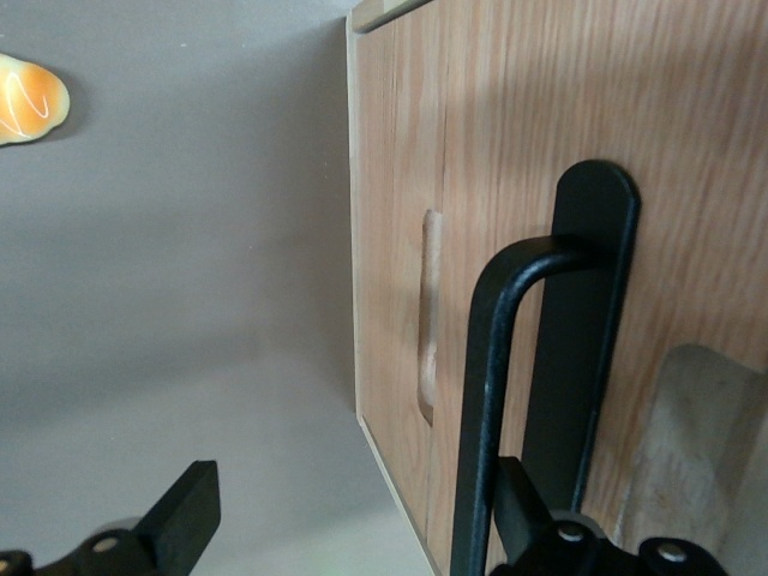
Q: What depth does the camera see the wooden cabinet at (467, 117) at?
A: The wooden cabinet at (467, 117) sits about 18.7 centimetres away.
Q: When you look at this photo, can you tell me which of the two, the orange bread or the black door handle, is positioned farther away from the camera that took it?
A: The orange bread, I'd say.
